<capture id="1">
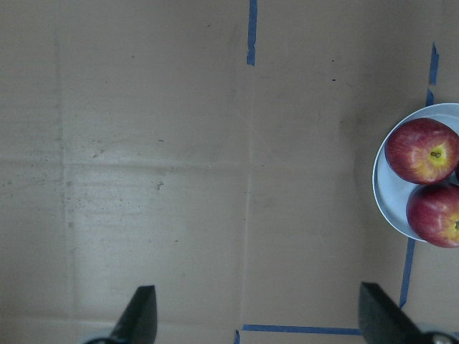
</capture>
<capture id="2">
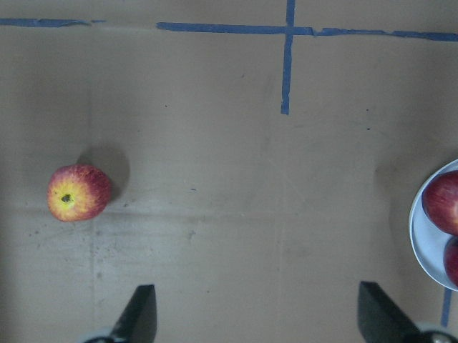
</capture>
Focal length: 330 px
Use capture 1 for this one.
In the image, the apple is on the right.
